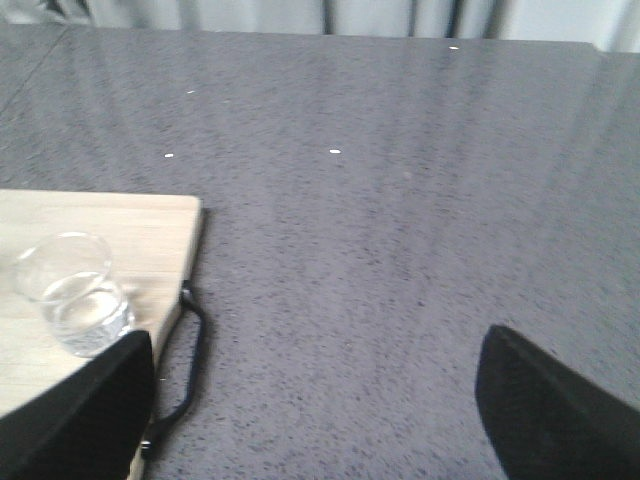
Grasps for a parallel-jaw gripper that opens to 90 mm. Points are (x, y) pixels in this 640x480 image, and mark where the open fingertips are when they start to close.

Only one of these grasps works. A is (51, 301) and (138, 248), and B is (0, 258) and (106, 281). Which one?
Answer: A

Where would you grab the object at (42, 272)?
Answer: [[7, 309], [125, 247]]

